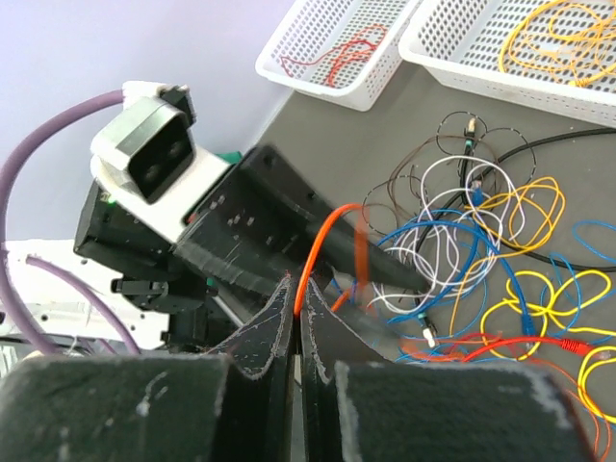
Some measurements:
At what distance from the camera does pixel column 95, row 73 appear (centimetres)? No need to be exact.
62
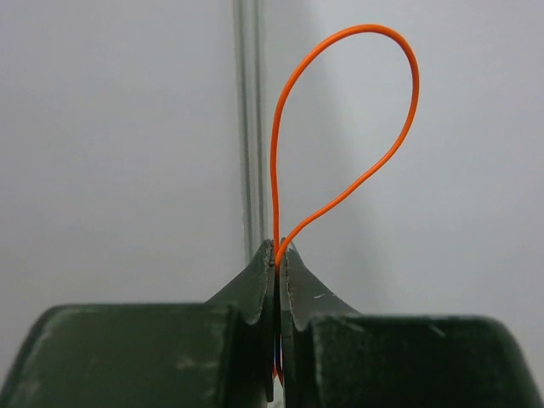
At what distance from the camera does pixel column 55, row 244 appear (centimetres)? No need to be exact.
35
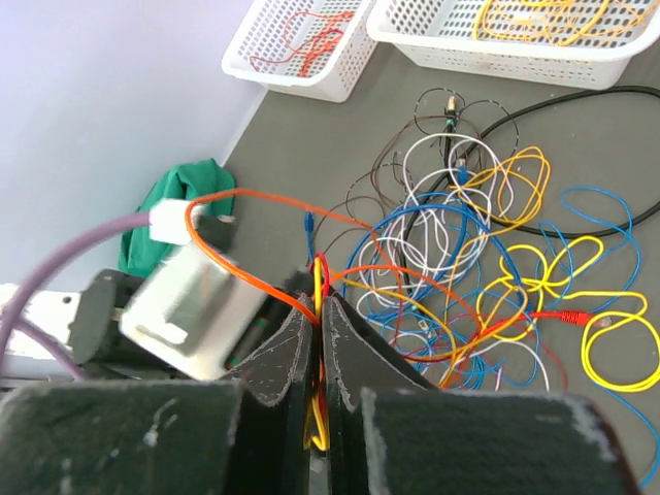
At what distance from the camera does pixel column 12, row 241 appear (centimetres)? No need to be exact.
65
